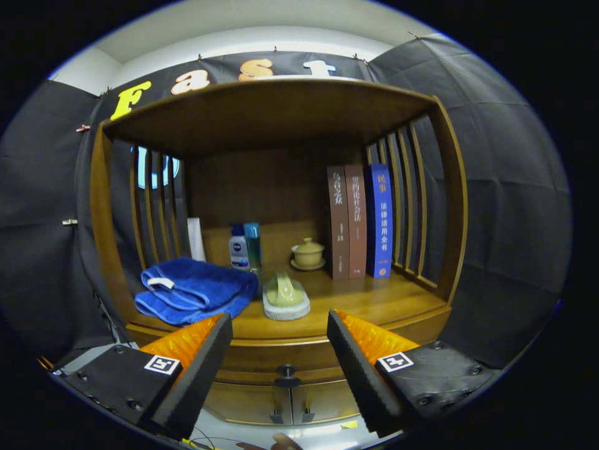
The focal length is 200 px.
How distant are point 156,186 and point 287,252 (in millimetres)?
399

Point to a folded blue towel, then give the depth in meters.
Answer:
[193, 290], 0.265 meters

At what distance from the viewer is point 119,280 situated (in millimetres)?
213

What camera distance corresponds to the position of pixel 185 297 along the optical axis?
0.857 ft

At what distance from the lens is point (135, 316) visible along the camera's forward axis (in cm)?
22.7

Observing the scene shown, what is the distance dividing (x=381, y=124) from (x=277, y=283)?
16.53 inches

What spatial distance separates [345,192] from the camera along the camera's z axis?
0.403 metres

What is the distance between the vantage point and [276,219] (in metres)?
0.564

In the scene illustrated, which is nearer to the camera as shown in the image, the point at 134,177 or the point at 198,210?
the point at 134,177

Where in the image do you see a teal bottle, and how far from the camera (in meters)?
(253, 245), 0.484 meters

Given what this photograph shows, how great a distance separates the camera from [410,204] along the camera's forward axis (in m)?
0.378

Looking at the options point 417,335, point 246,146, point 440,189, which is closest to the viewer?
point 417,335

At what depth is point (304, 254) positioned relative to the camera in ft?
1.559

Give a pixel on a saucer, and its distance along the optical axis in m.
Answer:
(314, 267), 0.478 m

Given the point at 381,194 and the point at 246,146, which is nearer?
the point at 381,194

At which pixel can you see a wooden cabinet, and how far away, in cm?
(274, 350), 21.5 cm

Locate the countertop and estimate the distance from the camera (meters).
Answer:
[374,300], 0.315 meters

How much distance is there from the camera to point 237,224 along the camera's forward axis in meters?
0.508

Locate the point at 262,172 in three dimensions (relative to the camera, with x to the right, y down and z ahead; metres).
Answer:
(-0.101, -0.168, 0.549)

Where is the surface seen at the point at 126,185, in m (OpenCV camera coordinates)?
(-0.892, -0.252, 0.763)

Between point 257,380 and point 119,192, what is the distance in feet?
3.752

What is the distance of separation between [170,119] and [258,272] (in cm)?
43.6
